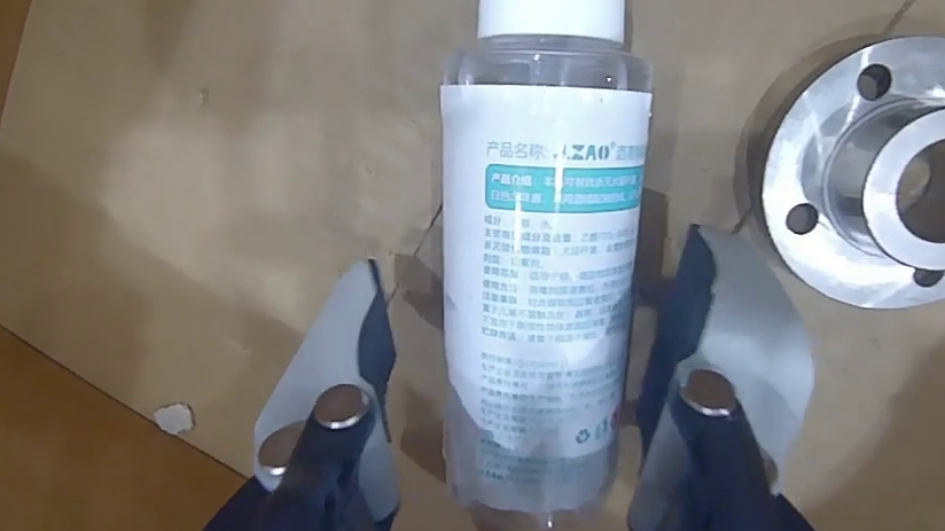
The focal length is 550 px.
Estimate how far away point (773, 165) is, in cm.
11.3
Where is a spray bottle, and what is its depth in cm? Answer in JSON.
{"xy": [544, 109], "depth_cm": 8.8}
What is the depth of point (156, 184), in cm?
13.8
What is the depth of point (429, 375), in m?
0.14
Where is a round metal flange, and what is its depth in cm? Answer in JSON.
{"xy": [891, 126], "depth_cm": 9.7}
